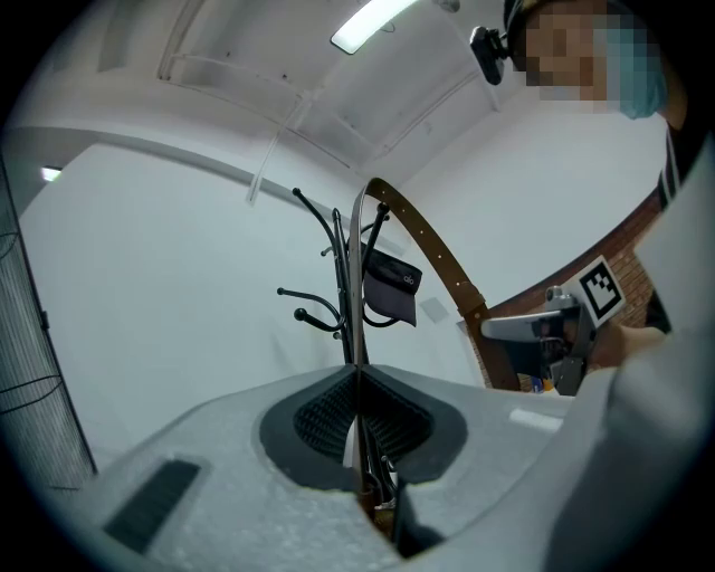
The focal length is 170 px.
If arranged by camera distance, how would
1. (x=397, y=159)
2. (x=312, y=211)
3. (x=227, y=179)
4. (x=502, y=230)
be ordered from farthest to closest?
(x=397, y=159) > (x=502, y=230) > (x=227, y=179) > (x=312, y=211)

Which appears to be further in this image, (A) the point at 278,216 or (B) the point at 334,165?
(B) the point at 334,165

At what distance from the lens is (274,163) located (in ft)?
2.801

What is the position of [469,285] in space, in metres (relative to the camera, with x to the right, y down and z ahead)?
(0.155, 0.002, 0.210)

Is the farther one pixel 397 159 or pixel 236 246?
pixel 397 159

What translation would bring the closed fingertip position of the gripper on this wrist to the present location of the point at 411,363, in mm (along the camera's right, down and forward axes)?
(293, 394, 763)

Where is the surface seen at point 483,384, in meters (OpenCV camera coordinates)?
(1.023, 0.826, 1.073)

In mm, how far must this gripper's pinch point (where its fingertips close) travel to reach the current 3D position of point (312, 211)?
414

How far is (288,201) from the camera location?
856 millimetres

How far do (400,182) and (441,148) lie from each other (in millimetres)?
725

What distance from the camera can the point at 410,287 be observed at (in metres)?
0.338

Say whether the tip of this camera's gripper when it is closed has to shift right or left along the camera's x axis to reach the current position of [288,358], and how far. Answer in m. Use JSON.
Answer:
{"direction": "left", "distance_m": 0.230}

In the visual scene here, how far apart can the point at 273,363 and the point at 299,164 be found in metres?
1.271

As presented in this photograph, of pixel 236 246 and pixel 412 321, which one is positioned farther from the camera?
pixel 236 246

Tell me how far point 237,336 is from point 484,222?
1.823 meters

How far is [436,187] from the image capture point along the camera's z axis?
5.480 ft

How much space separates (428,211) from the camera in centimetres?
166.7

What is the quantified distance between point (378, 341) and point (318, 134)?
79.14 inches

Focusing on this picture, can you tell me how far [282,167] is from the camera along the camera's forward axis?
35.01 inches

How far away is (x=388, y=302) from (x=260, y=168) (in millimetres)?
991

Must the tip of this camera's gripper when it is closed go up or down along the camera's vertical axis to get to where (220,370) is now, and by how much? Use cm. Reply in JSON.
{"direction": "down", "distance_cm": 17.8}

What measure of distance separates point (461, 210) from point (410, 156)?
100.0 cm

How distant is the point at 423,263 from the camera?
4.965 feet

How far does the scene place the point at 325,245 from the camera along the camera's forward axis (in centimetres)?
88.7

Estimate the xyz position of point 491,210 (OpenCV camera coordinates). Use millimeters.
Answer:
(1194, -662, 1216)

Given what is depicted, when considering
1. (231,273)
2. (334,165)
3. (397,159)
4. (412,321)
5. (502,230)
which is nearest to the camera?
(412,321)

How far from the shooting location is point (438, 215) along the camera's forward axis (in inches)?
62.18
